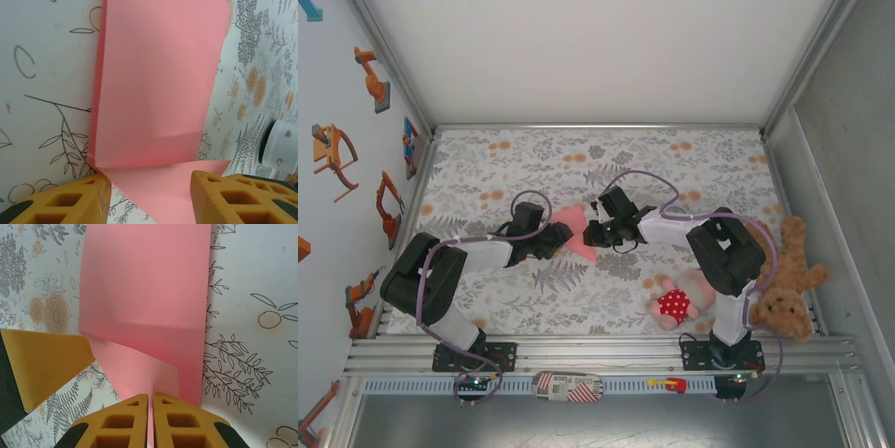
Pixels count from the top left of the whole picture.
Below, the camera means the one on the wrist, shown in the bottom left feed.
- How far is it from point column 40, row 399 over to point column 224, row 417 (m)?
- approx 0.090 m
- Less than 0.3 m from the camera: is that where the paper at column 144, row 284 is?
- yes
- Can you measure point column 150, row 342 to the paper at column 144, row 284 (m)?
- My estimate is 0.036 m.
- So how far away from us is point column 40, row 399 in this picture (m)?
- Close to 0.077 m.
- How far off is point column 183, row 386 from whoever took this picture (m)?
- 0.104 m or so.
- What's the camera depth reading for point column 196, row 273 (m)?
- Roughly 0.096 m.
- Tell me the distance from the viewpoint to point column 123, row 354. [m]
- Estimated at 0.128 m.
